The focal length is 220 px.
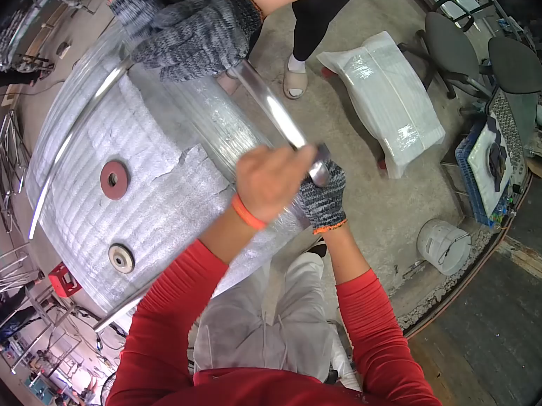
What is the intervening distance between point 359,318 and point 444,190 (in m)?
1.416

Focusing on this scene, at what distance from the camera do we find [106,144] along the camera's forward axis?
338 millimetres

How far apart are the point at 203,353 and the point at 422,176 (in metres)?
1.474

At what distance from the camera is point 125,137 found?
33.4 centimetres

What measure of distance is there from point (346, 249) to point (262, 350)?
361mm

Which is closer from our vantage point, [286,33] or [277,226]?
[277,226]

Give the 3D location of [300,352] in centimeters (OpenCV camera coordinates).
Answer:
(7.8, 40.3, 47.5)

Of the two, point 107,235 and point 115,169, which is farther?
point 107,235

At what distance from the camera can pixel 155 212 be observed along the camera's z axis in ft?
1.238

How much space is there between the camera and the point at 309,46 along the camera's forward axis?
0.756 meters

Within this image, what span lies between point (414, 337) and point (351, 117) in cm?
157.7

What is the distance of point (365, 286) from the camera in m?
0.301

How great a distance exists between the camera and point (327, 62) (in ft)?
2.785

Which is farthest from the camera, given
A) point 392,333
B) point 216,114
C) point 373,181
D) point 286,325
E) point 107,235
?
point 373,181

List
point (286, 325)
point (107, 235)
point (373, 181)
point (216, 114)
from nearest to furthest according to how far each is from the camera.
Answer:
point (216, 114)
point (107, 235)
point (286, 325)
point (373, 181)

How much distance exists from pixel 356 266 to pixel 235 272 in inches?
9.41

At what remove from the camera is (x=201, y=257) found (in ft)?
0.901

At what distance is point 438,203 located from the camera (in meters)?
1.179

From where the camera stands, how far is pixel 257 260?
0.416 meters

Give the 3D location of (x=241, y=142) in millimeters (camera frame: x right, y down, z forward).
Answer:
(-50, -105, 361)

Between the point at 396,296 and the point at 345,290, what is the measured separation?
1422 mm

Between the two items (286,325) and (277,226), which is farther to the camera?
(286,325)

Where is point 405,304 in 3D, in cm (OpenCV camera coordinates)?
(98.2, 72.4, 120.7)
